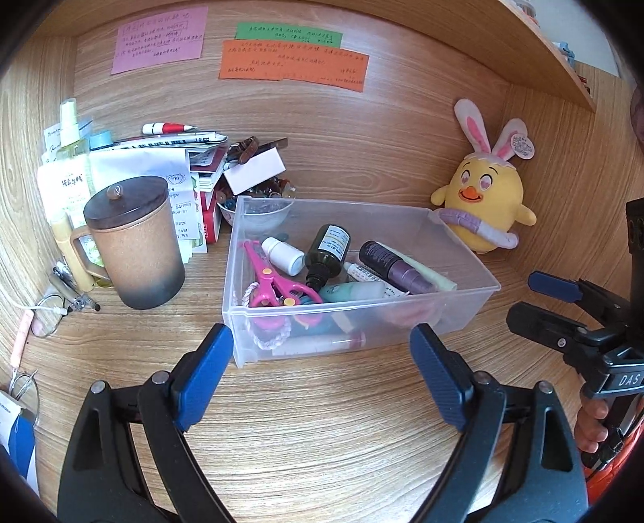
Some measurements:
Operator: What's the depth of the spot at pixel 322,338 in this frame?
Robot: 7.3 inches.
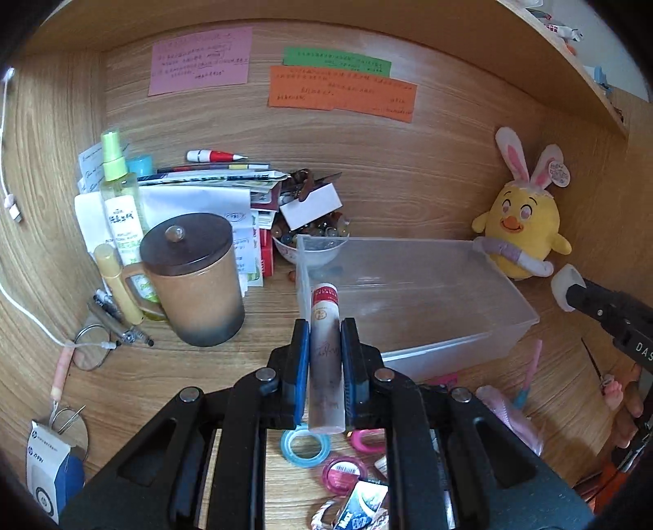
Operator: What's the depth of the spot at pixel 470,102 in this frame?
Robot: 11.8 inches.
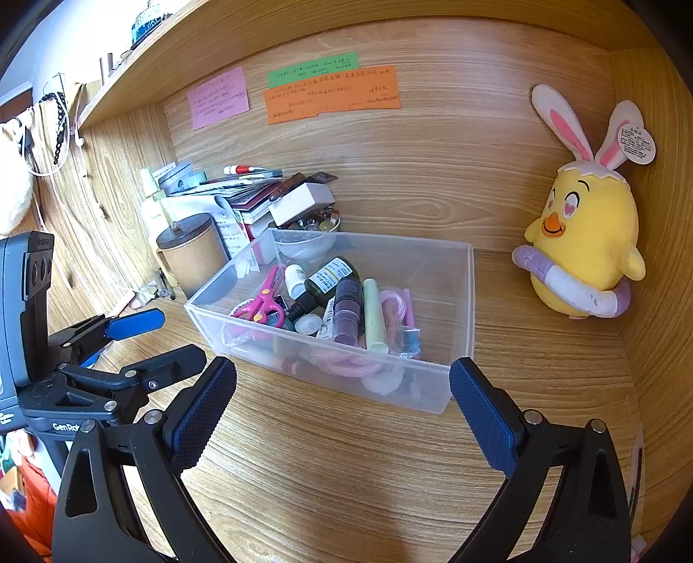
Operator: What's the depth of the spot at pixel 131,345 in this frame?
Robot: 12.2 inches.
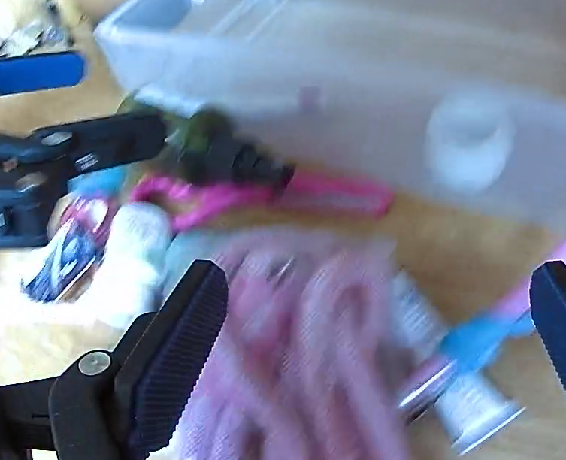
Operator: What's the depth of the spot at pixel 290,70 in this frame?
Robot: 6.9 inches.
